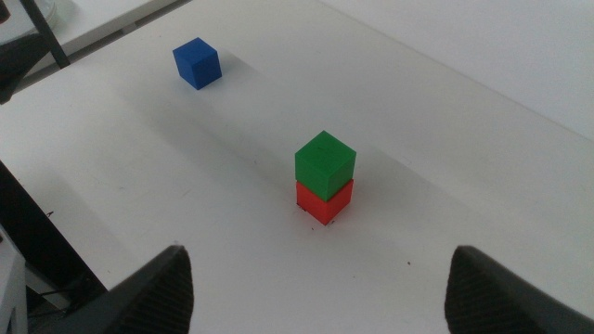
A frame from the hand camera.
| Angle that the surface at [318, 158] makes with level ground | 2° |
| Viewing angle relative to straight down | 35° |
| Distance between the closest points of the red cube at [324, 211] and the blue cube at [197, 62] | 25.7 centimeters |
